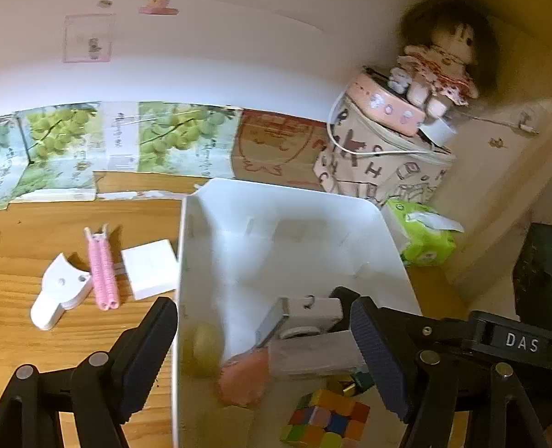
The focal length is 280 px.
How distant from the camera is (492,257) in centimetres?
36.7

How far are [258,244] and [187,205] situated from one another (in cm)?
12.5

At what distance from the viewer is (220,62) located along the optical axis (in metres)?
0.337

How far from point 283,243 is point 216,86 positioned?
243mm

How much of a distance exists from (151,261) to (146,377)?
0.216 meters

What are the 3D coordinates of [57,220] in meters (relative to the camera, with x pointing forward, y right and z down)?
(0.292, -0.288, -0.006)

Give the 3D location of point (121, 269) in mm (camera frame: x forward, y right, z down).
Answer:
(273, -169, 50)

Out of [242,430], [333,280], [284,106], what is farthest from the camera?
[284,106]

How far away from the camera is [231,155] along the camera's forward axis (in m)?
0.470

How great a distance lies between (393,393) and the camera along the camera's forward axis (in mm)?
69

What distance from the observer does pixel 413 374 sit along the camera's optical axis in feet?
0.218

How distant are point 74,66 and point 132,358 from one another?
0.392 m

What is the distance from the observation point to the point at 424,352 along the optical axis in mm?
74

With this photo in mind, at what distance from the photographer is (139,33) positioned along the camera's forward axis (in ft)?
0.884

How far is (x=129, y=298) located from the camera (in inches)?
10.52

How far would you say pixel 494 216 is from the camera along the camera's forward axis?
35.8cm

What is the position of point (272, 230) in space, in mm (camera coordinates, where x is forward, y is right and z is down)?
(373, -5, 8)

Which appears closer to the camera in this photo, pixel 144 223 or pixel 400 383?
pixel 400 383

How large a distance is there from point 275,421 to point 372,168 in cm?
34.2

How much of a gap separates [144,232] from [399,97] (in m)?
0.393

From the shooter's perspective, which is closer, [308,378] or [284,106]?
[308,378]

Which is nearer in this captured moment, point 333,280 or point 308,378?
point 308,378

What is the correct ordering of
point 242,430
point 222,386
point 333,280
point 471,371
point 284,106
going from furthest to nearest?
point 284,106 > point 333,280 > point 222,386 > point 242,430 > point 471,371
